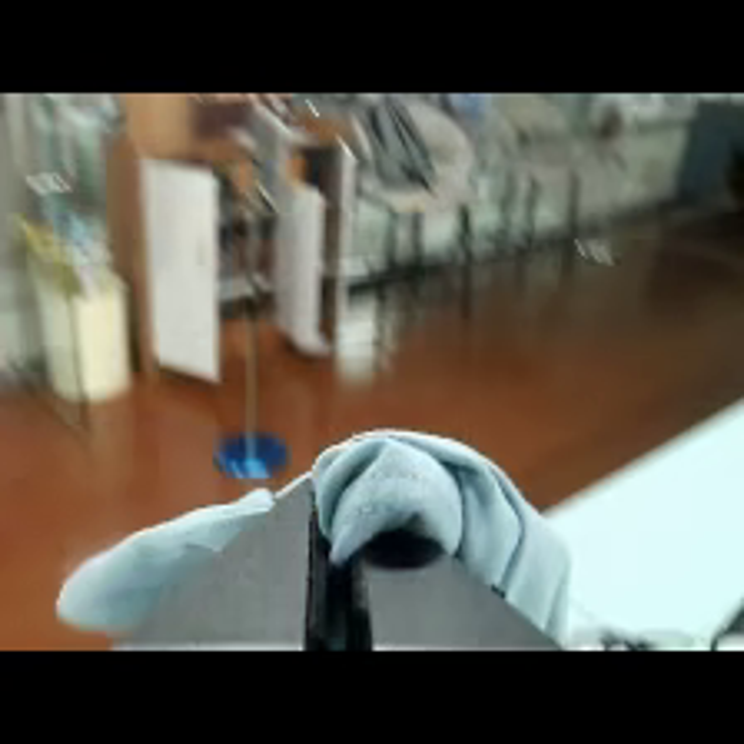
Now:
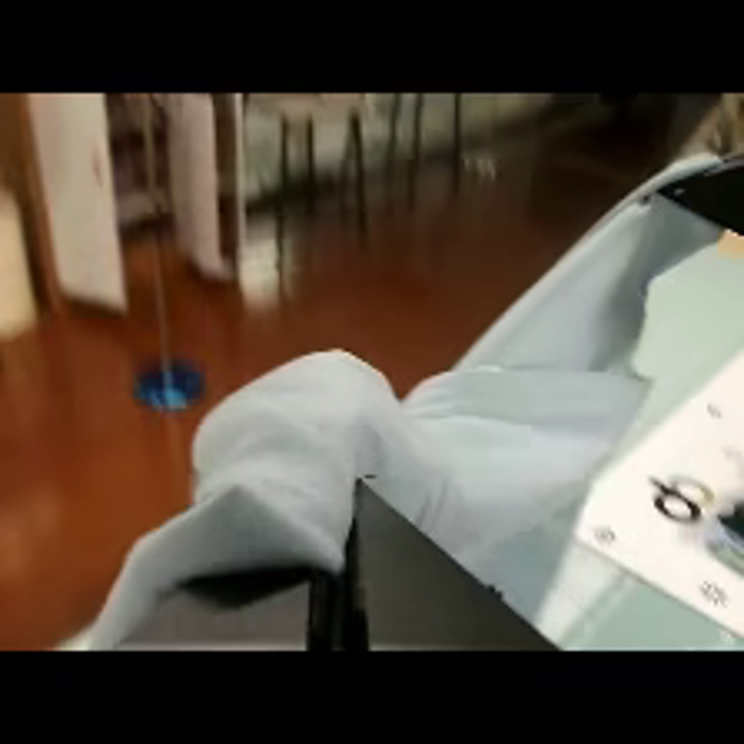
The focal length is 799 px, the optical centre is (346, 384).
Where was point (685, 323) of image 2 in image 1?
out of view
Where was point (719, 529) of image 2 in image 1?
out of view
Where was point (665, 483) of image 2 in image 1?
out of view
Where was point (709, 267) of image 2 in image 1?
out of view
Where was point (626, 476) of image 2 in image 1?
out of view
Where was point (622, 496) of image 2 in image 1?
out of view
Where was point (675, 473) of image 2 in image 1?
out of view
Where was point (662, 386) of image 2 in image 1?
out of view
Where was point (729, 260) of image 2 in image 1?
out of view
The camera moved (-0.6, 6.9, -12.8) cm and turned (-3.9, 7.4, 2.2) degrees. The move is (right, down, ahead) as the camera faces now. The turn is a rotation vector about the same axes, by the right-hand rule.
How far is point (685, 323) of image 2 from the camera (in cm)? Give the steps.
Match in image 1: out of view, so can't triangulate
Depth by eye ≈ 160.7 cm
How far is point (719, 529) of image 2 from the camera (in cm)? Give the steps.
Match in image 1: out of view, so can't triangulate
Depth by eye ≈ 109.3 cm
